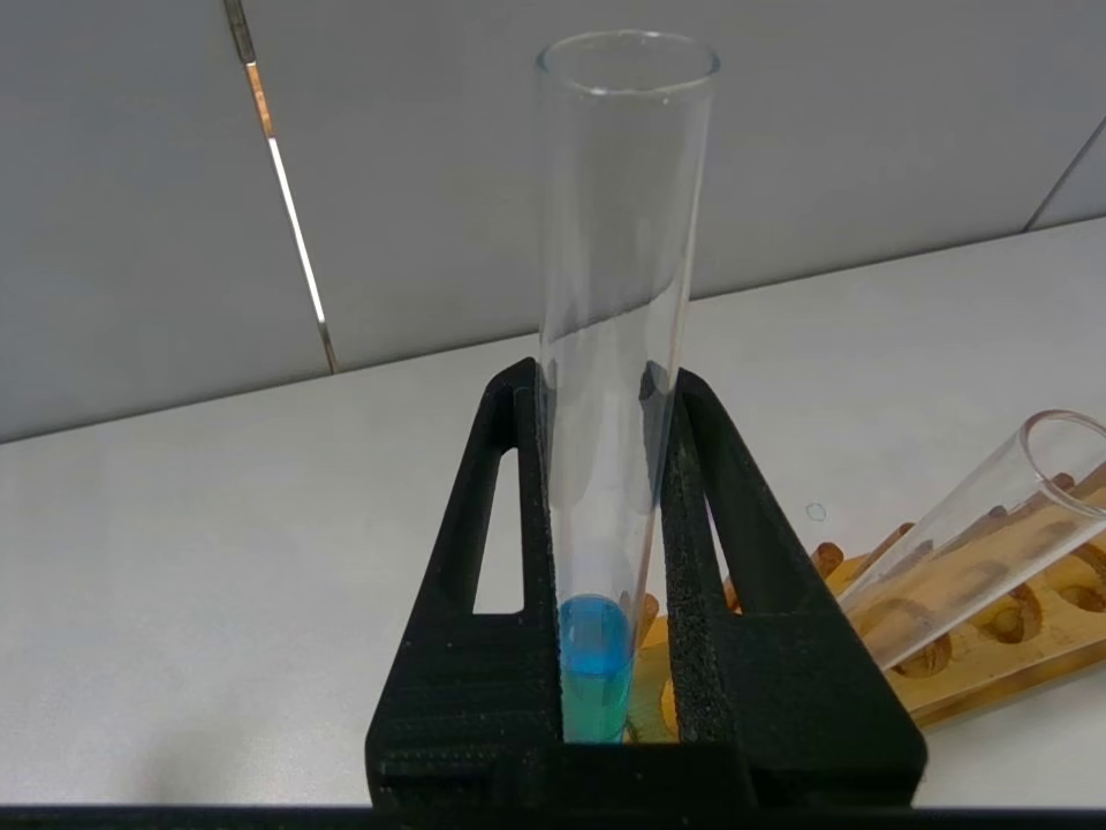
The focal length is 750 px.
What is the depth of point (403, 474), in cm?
32.6
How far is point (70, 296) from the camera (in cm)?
28.4
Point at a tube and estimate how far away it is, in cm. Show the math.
Position in the image: (984, 532)
Endpoints: (959, 484), (1022, 581)
Size in pixels = sqrt((1022 - 959)**2 + (581 - 484)**2) = 116 px
Real size ~ 1.9 cm
Distance from the camera = focal length * real size / size in pixels = 750 * 1.9 / 116 = 12.3 cm
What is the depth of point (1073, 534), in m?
0.111
